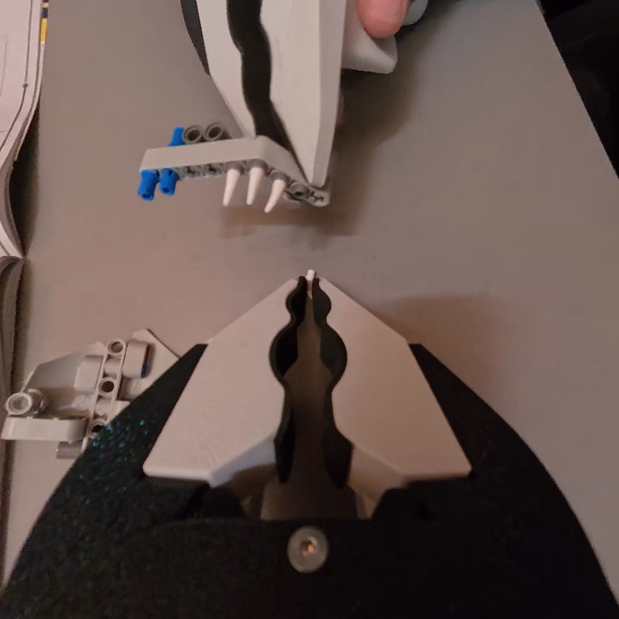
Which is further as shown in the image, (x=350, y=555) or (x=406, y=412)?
(x=406, y=412)

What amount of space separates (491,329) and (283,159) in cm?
11.0

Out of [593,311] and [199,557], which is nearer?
[199,557]

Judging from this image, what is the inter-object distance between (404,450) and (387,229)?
0.380 feet

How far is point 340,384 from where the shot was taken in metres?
0.083

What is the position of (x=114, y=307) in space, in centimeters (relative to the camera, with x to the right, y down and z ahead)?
(-9.0, -0.1, 15.7)

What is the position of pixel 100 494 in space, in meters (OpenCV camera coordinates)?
(-0.037, 0.033, 0.060)

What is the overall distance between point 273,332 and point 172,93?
0.541 feet

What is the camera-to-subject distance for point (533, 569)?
0.164ft

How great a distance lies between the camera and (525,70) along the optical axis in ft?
0.594

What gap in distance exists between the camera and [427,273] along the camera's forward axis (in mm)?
154

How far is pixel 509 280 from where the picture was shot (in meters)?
0.151

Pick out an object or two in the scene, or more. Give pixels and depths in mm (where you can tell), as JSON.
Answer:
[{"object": "table", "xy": [453, 220], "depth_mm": 160}, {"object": "white tooth", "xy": [310, 275]}]

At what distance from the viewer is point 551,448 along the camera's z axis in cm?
13.1

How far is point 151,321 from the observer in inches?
6.06

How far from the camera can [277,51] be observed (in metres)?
0.102

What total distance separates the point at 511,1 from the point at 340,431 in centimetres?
25.8

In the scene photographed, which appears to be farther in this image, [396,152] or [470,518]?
[396,152]
